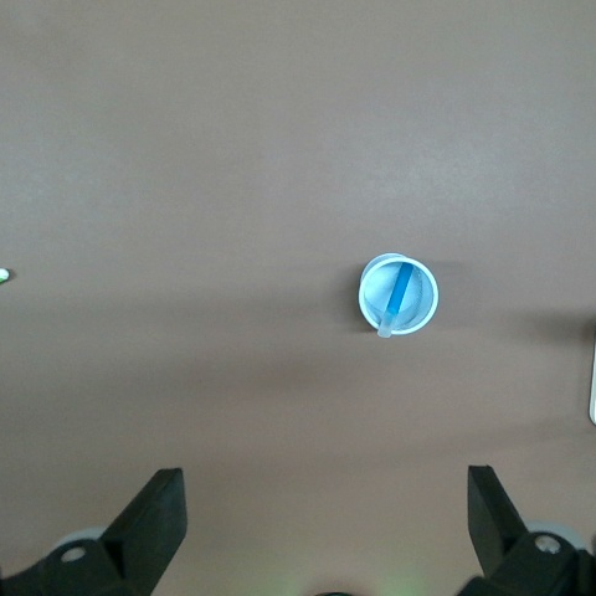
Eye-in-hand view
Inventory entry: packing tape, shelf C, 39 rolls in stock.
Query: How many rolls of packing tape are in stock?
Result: 39 rolls.
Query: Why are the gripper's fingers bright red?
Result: They aren't red; they're black.
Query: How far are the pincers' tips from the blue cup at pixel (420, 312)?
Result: 425 millimetres.
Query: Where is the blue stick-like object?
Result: In the small round cup.
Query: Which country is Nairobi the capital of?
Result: Kenya.
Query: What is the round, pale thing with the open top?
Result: It looks like a small plastic cup.
